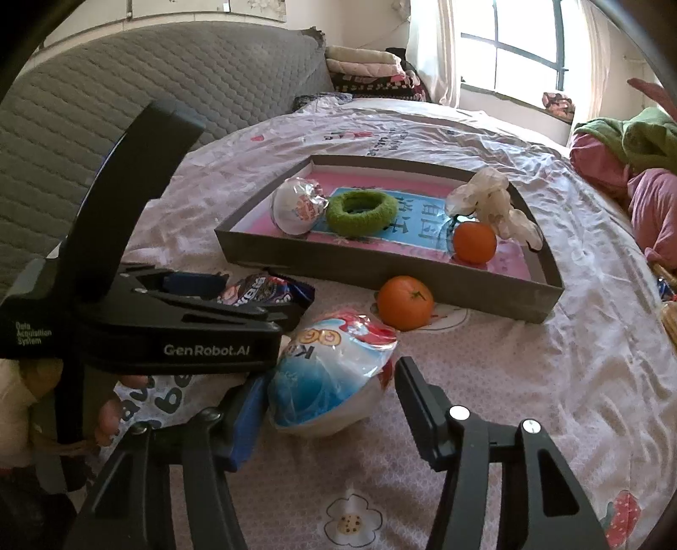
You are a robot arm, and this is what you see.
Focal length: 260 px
Of the spot at pixel [437, 295] and the spot at pixel [337, 411], the more distant from the viewpoint is the spot at pixel [437, 295].
Subtracting the depth of the spot at pixel [249, 492] from that of the spot at pixel [534, 202] gives twenty centimetres.
The spot at pixel [480, 364] sits fourteen centimetres from the camera.
The camera is separated from the spot at pixel [455, 359] by fifteen centimetres.
The camera sees the spot at pixel [212, 304] at a depth of eleven centimetres.
The distance separating the spot at pixel [455, 359] and the spot at pixel [212, 304] is roughly fourteen centimetres.
Going straight from the spot at pixel [337, 411] to the spot at pixel [534, 202] covers forty-three centimetres.
